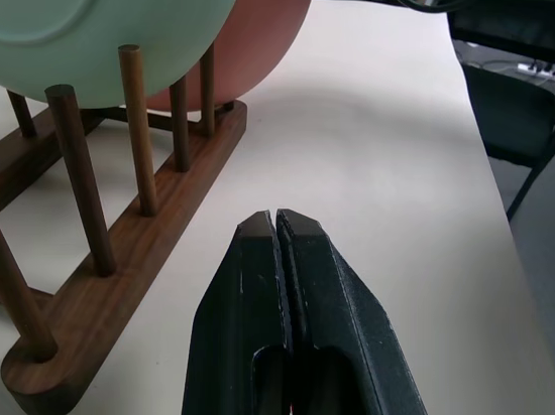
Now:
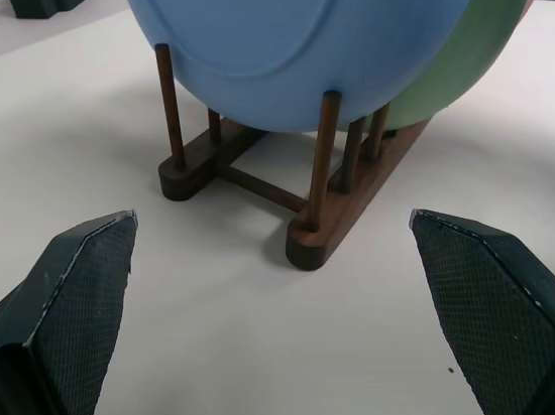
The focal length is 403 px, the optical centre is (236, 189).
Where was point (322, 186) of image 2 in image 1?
[22, 303]
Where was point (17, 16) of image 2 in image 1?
out of view
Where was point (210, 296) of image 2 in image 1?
out of view
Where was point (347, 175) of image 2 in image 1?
[102, 252]
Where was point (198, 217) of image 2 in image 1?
out of view
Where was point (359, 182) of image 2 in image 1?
[130, 253]
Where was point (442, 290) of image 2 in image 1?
on the gripper
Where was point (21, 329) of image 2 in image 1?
on the gripper
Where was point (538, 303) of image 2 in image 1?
on the gripper
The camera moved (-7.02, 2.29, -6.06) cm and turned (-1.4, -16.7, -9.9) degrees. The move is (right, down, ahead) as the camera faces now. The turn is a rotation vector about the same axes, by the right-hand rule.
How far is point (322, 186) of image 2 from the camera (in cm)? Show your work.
Same point in image 1: (22, 303)
Lens distortion: small
Corrected for the turn = (22, 303) rotated by (1.4, 16.7, 9.9) degrees = (143, 256)
Parallax in x = 143 - 322 = -179 px
Pixels from centre = 143 - 236 = -93 px
Depth = (focal length * move right - pixels from centre * move ahead) / parallax = (403 * (-7.02) - (-93) * (-6.06)) / (-179) = (-2829.06 - 563.58) / (-179) = -3392.64 / (-179) = 19.0 cm
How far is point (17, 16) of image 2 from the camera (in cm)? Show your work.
Same point in image 1: out of view, so can't triangulate
Estimated depth: about 52.7 cm
